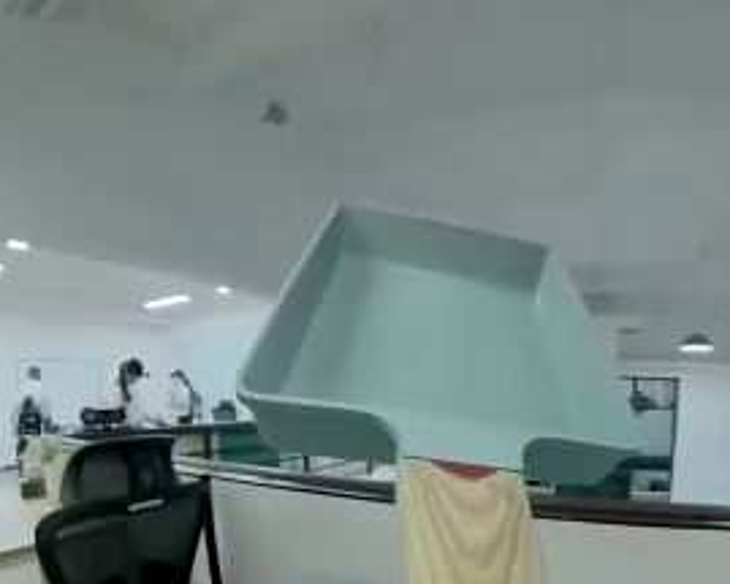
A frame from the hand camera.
(1) Depth to pixel x=327, y=85, please. I need it in m.
Solution: 3.30 metres
(2) Which one is closer up, pixel x=383, y=52 or pixel x=256, y=248?
Solution: Pixel x=383, y=52
(3) Okay, pixel x=359, y=324 versus pixel x=468, y=264: which one's closer to the camera?
Solution: Pixel x=359, y=324
(4) How far is pixel x=256, y=248 to pixel x=468, y=264, in m?
Solution: 3.47 metres
(5) What is the depth value of pixel x=715, y=476, in m?
Solution: 5.25 metres
